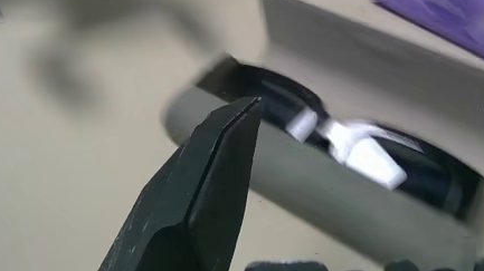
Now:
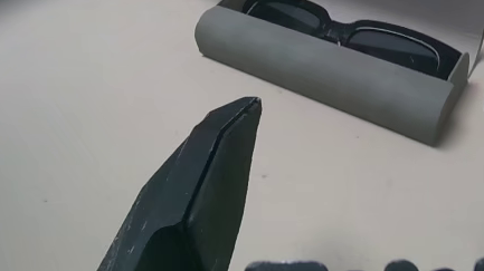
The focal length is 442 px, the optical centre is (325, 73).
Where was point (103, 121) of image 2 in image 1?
[40, 240]
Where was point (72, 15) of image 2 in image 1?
[25, 72]
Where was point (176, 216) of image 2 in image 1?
on the gripper
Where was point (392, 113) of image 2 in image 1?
[397, 257]
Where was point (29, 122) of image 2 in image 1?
out of view
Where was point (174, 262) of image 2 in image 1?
on the gripper
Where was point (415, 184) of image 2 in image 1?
out of view
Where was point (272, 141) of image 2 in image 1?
out of view
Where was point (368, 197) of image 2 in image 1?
out of view
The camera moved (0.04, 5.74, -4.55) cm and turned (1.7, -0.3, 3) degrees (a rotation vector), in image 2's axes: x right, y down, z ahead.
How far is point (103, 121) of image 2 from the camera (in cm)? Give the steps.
Match in image 1: (40, 240)
Lens distortion: small
Corrected for the turn = (40, 240) rotated by (-1.7, 0.3, -3) degrees = (49, 269)
Parallax in y = 269 - 121 = 148 px
Pixels from centre = 269 - 73 = 196 px
Depth = (focal length × move down - pixels from centre × move ahead) / parallax = (442 × 5.74 - 196 × (-4.55)) / 148 = (2537.08 - (-891.8)) / 148 = 3428.88 / 148 = 23.2 cm
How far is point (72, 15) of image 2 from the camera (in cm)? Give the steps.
Match in image 1: (25, 72)
Lens distortion: small
Corrected for the turn = (25, 72) rotated by (-1.7, 0.3, -3) degrees = (29, 101)
Parallax in y = 101 - 15 = 86 px
Pixels from centre = 101 - 73 = 28 px
Depth = (focal length × move down - pixels from centre × move ahead) / parallax = (442 × 5.74 - 28 × (-4.55)) / 86 = (2537.08 - (-127.4)) / 86 = 2664.48 / 86 = 31.0 cm
